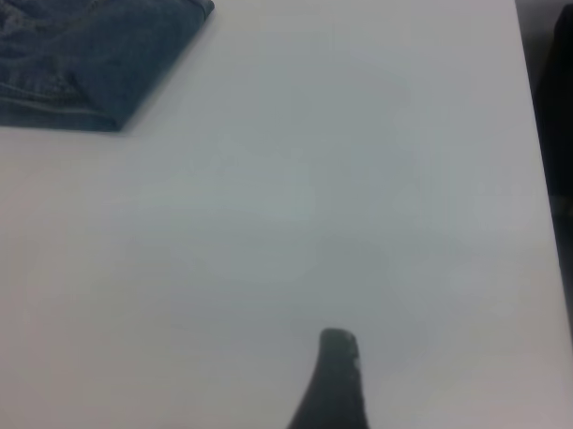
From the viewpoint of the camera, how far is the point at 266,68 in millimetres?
583

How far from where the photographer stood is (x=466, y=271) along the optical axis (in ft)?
1.487

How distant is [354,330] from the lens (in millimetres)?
428

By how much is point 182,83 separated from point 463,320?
0.347 m

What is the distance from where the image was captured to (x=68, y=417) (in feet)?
1.306

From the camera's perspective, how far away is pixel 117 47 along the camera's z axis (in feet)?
1.797

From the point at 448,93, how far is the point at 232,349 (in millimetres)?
327

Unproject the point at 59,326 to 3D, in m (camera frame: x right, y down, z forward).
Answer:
(-0.171, 0.085, 0.434)

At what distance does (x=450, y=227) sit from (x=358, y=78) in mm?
188

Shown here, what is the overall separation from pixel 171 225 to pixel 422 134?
0.244 meters

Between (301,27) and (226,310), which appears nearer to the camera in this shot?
(226,310)

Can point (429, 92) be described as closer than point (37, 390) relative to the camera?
No

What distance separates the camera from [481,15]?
2.047 ft

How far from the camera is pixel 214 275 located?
454 millimetres

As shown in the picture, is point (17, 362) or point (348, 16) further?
point (348, 16)

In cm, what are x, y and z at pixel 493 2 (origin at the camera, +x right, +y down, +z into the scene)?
(22.9, -23.5, 63.6)

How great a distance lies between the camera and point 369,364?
414 millimetres

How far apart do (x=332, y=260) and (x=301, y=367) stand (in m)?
0.091

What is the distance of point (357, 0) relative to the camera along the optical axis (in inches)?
25.18

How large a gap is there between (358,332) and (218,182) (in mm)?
181

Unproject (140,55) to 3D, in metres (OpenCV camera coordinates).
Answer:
(-0.140, -0.152, 0.548)
